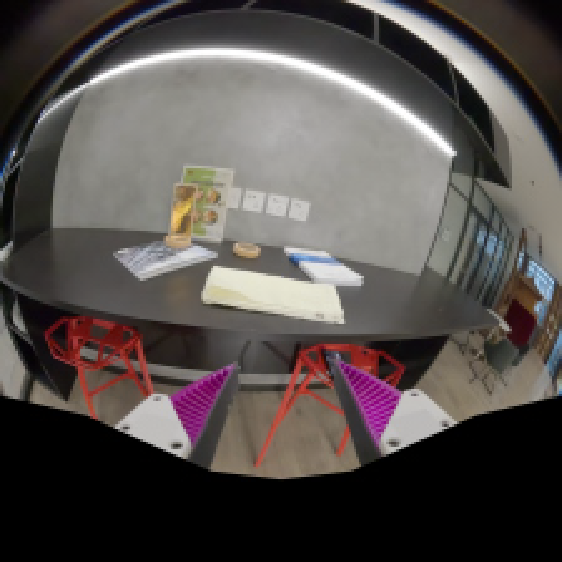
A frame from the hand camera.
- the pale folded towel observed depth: 21.4 inches
